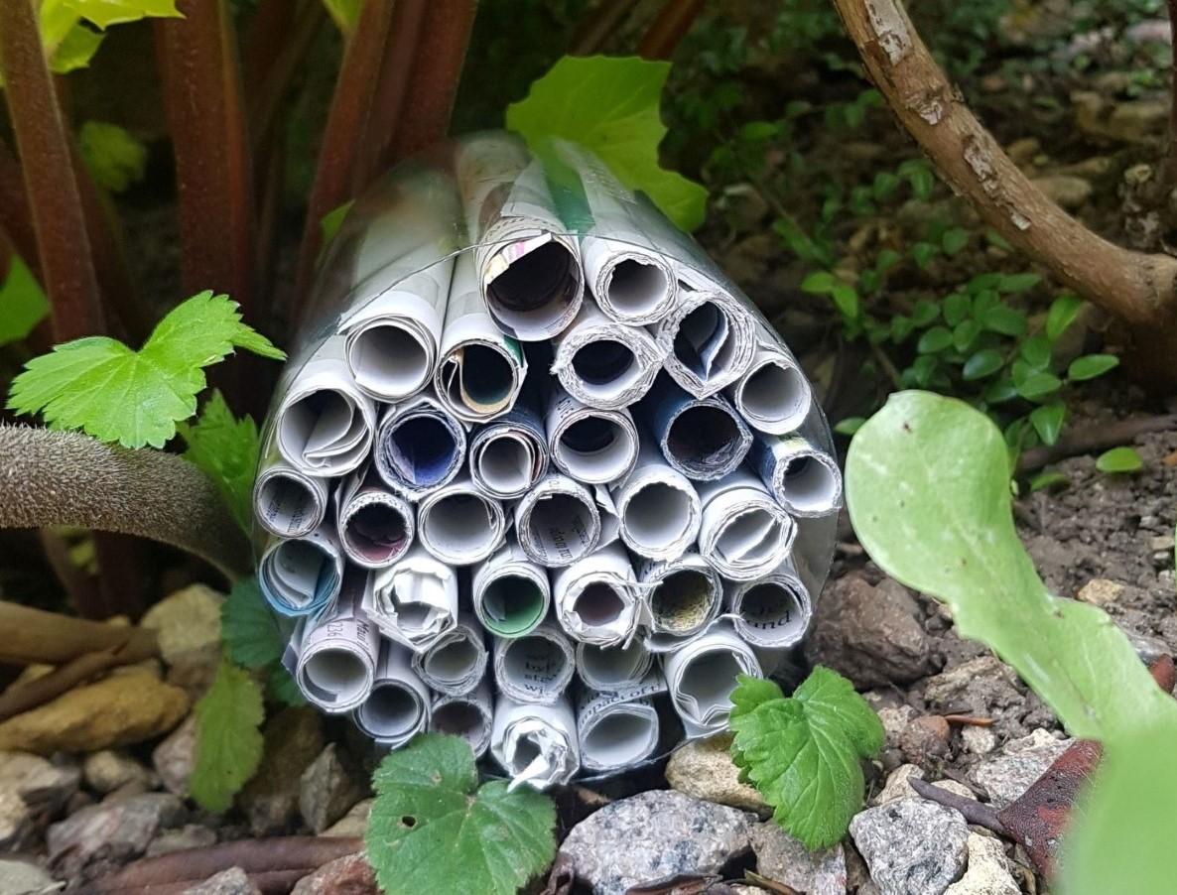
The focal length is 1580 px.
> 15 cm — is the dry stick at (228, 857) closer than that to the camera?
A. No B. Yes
A
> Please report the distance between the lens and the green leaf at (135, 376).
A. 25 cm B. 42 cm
A
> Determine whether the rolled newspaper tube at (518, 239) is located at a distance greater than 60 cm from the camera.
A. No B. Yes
A
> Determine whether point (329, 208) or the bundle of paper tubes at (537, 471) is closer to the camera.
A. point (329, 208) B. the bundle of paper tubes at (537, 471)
B
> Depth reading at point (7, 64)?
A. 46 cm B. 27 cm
B
